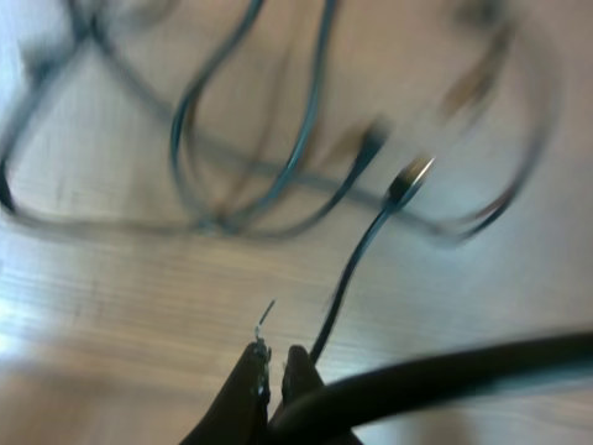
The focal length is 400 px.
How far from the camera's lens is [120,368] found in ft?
0.943

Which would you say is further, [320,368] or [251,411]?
[320,368]

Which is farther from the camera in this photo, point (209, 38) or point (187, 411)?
point (187, 411)

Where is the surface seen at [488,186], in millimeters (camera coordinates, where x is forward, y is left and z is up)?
(337, -158, 30)

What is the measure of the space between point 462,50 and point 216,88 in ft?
0.614

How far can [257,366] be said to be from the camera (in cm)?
8.0

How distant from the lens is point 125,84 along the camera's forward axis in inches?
9.85

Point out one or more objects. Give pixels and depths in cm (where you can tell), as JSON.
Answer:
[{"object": "plug", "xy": [412, 182], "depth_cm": 31.7}, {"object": "thin cable", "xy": [351, 268]}]

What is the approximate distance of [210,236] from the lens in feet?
0.934

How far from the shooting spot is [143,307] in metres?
0.283

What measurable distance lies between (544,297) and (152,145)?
0.365 metres

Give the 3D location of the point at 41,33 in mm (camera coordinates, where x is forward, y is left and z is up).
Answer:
(232, 153, 113)

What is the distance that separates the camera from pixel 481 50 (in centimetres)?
31.0

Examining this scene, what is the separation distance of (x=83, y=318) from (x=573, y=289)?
0.425 meters

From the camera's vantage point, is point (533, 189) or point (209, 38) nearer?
point (209, 38)

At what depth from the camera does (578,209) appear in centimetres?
36.6

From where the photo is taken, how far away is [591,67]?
0.339 meters

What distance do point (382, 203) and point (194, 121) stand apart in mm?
153
